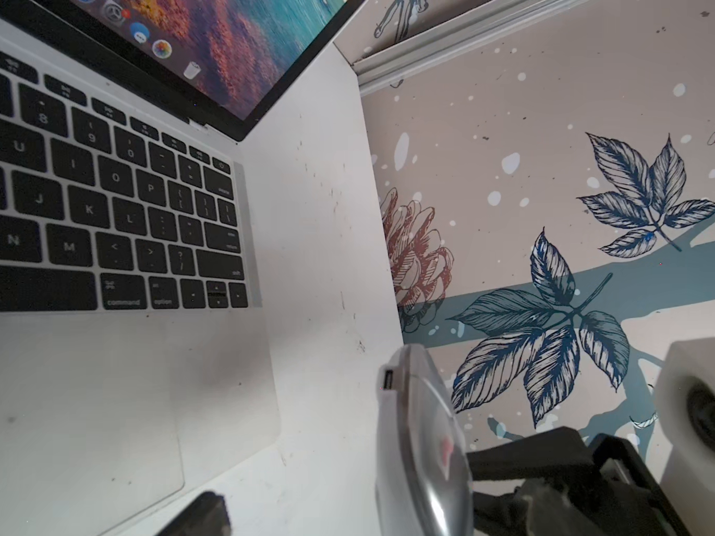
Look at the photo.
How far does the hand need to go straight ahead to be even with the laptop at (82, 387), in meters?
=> 0.060 m
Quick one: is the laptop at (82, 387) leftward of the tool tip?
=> yes
